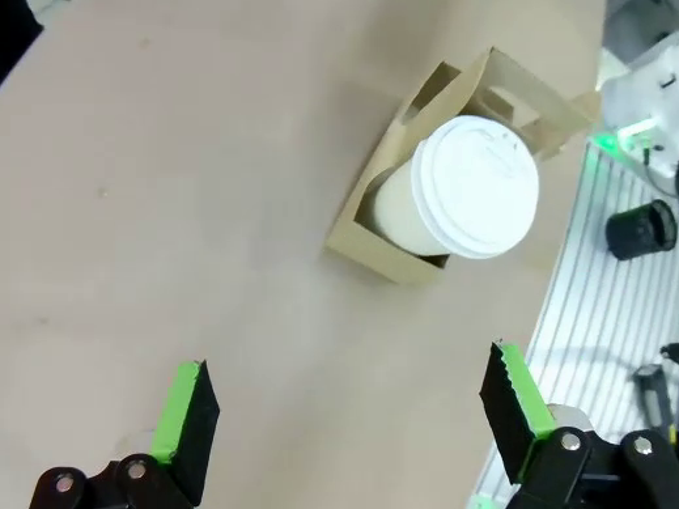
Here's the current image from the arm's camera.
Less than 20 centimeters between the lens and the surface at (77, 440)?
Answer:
No.
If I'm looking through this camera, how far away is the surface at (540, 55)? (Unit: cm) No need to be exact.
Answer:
55 centimeters.
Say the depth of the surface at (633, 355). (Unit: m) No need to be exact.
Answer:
0.69 meters.
